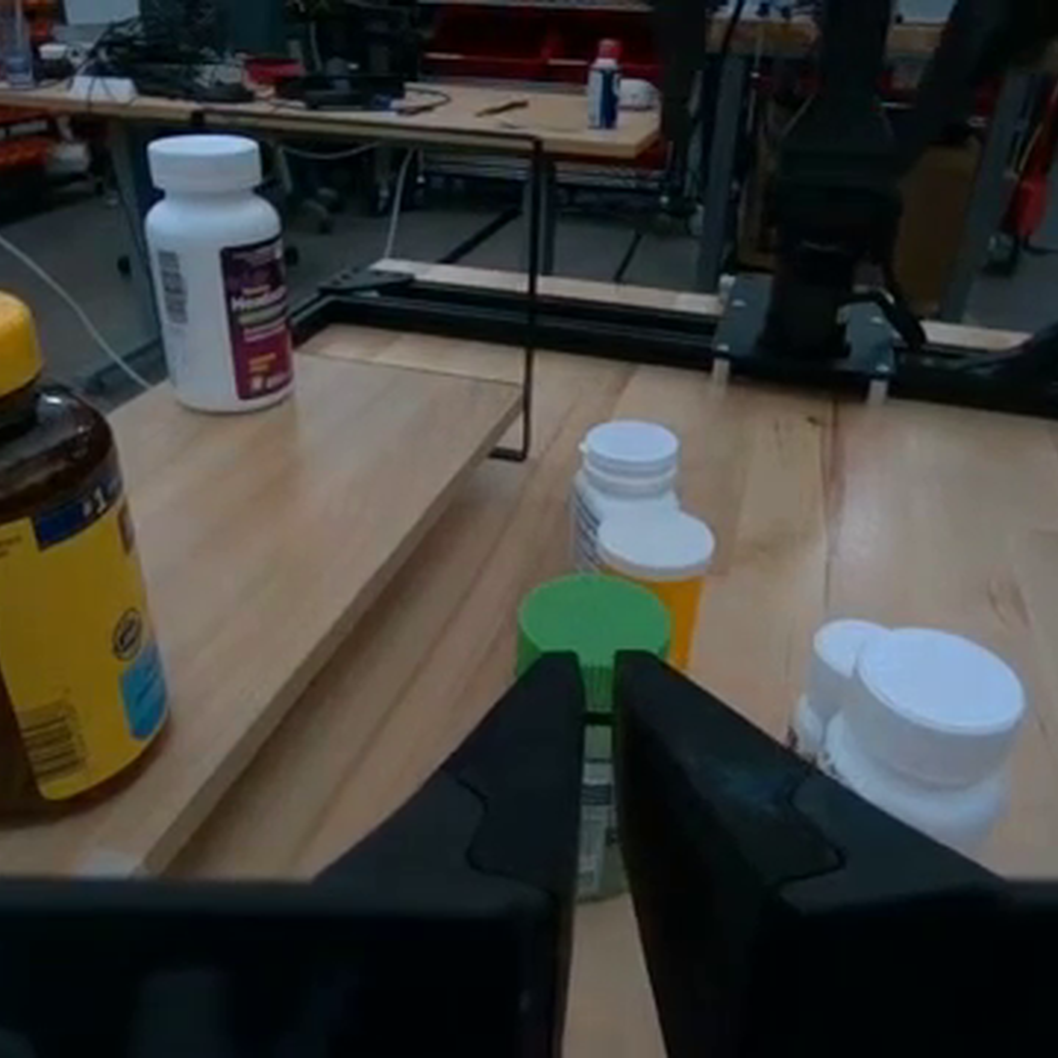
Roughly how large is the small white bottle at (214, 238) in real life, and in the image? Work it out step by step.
True size ≈ 13.2 cm
Opposite edges: (203, 136), (233, 411)
Size in the image = √((233 − 203)² + (411 − 136)²) = 277 px
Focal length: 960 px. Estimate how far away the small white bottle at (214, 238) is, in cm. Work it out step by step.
Depth = focal length × true size ÷ size in the image = 960 × 13.2 ÷ 277 = 45.7 cm
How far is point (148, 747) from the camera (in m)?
0.292
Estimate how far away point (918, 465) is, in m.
0.580
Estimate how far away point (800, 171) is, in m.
0.601
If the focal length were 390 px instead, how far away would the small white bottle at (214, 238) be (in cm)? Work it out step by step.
Depth = focal length × true size ÷ size in the image = 390 × 13.2 ÷ 277 = 18.6 cm
